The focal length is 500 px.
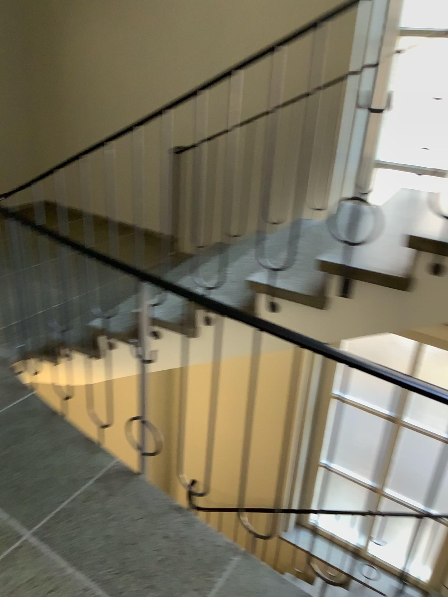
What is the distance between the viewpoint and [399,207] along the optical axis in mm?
2635

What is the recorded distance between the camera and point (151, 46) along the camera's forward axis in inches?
167

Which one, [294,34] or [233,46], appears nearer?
[294,34]

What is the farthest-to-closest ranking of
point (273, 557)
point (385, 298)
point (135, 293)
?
point (135, 293)
point (385, 298)
point (273, 557)

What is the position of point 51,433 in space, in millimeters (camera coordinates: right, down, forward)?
(-776, 641, 2242)

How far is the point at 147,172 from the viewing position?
4688mm

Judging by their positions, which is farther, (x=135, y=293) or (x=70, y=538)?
(x=135, y=293)

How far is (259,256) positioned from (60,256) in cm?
203

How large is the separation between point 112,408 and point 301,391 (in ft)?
8.06

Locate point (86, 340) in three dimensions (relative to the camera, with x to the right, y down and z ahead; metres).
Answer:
(-0.73, 0.26, 2.64)

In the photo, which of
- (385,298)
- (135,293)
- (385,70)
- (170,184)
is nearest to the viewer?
(385,298)

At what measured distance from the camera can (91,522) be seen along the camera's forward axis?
1.84 metres

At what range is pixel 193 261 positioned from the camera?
11.2 feet

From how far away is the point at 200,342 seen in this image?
2.41 metres

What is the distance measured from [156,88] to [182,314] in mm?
2696

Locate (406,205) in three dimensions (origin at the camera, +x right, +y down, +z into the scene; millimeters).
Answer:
(983, -467, 2668)

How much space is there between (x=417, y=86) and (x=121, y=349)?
2.66m

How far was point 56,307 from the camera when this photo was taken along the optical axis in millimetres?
3340

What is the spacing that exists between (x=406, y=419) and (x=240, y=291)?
2677mm

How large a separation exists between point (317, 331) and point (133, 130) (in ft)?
10.7

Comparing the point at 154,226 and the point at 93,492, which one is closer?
the point at 93,492

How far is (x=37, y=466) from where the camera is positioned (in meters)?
2.07

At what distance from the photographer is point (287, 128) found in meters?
3.82
